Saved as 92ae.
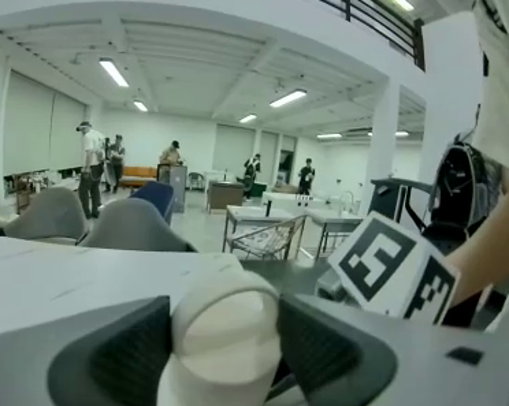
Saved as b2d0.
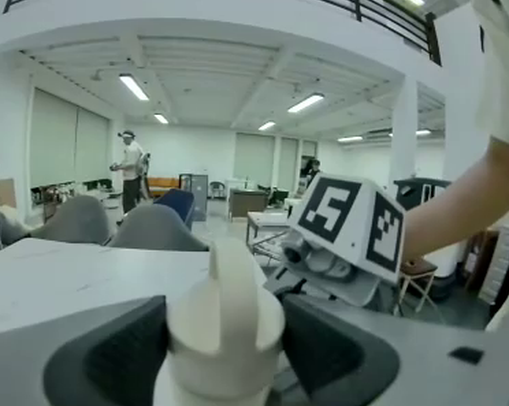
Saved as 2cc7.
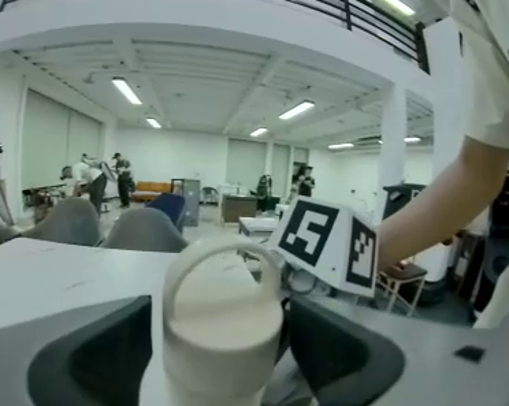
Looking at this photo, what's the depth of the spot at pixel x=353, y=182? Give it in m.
Roughly 5.15 metres.
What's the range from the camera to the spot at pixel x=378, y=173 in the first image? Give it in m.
It's about 2.41 metres away.
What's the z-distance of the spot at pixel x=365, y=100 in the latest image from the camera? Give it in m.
3.16 metres.
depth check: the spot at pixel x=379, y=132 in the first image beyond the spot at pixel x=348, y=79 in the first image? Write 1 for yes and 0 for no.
0
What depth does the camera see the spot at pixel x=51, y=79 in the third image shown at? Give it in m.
Approximately 2.22 metres.
